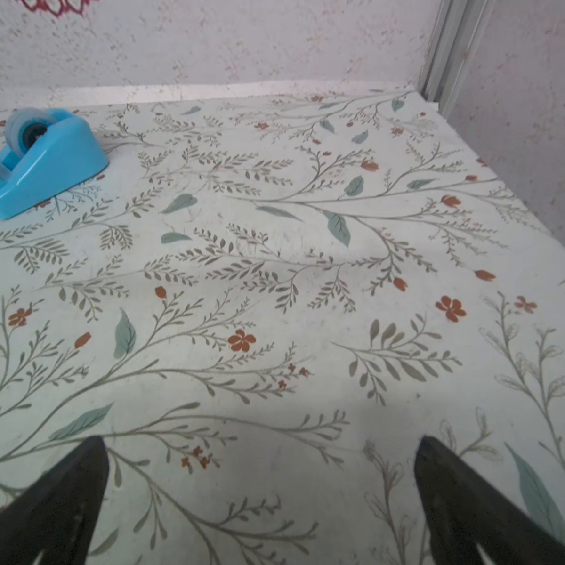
470 mm forward along the gripper axis — would that still leave it short of the blue plastic tape dispenser seen at x=51, y=156? Answer yes or no. no
What's the left-right and up-down distance between where the gripper is pointing and the blue plastic tape dispenser seen at x=51, y=156? Answer in mm. left: 175 mm, up: 55 mm
